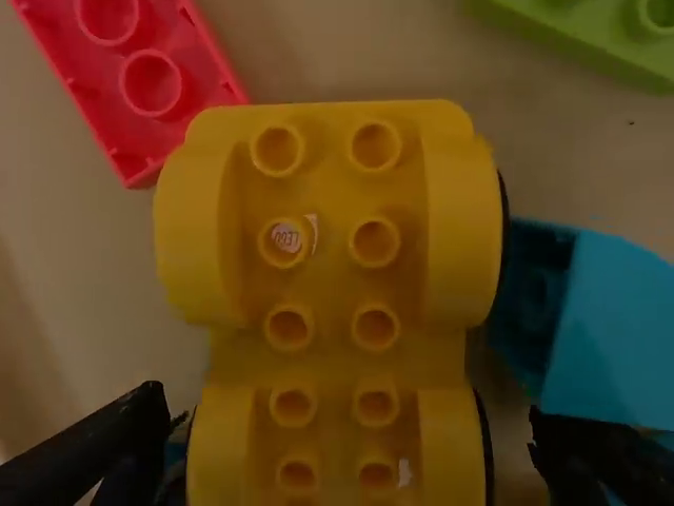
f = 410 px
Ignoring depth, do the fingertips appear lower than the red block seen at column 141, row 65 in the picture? Yes.
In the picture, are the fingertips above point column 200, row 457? Yes.
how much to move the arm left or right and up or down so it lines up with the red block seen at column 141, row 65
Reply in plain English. The planar move that aligns the end effector with the red block seen at column 141, row 65 is 4.4 cm left and 7.1 cm up.
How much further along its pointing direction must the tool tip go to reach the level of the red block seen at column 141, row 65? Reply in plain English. The forward offset of the red block seen at column 141, row 65 from the gripper's fingertips along the gripper's pointing direction is 2.7 cm.
